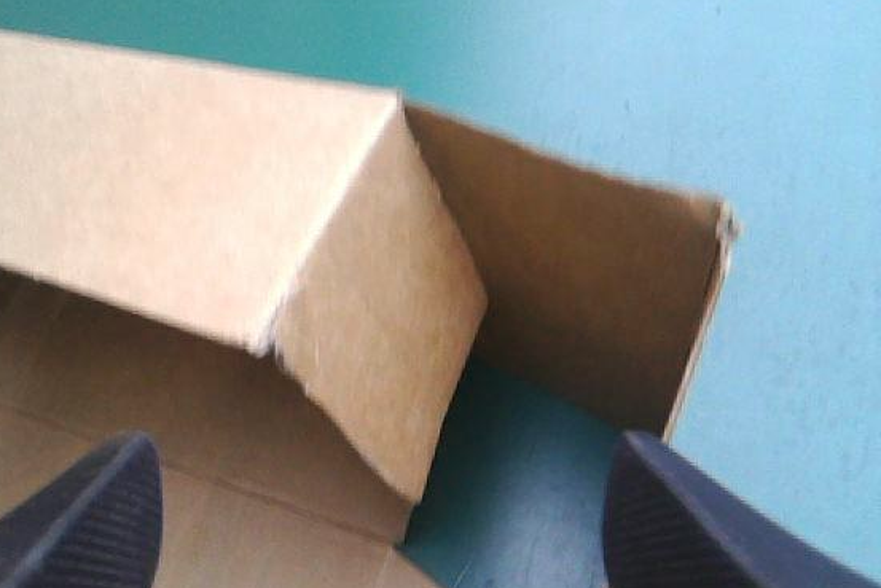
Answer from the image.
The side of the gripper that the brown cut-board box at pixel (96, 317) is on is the left.
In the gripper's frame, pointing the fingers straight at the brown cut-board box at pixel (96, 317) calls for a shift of 16.0 centimetres to the left and 10.9 centimetres down.
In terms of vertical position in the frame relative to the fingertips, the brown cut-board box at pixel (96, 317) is further up.
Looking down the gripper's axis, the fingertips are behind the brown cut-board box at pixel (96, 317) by 31.5 centimetres.
